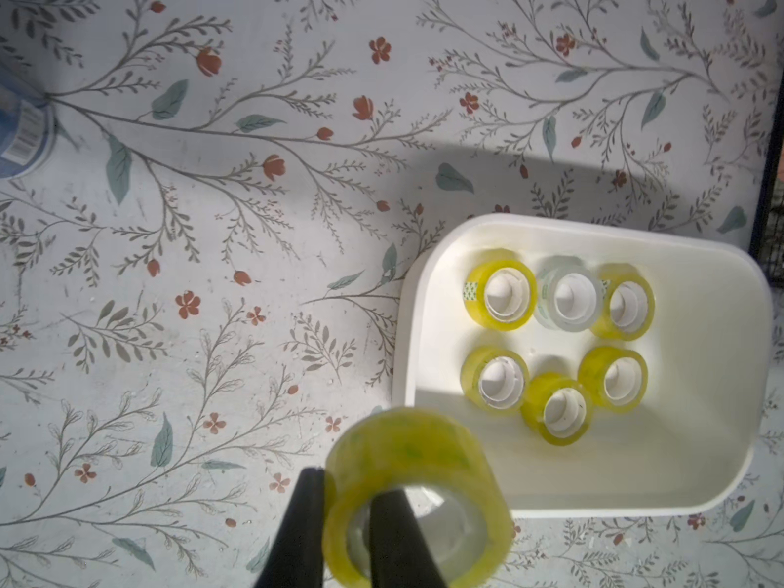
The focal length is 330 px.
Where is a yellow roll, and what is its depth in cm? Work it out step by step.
Location: (556, 408)
Endpoints: (525, 396), (589, 422)
Span in the image = √((589 − 525)² + (422 − 396)²) = 69 px
Actual span ≈ 5.1 cm
Distance from the camera = focal length × actual span ÷ span in the image = 330 × 5.1 ÷ 69 = 24.4 cm
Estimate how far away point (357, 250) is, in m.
0.240
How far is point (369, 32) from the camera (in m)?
0.232
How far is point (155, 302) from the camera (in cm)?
22.2
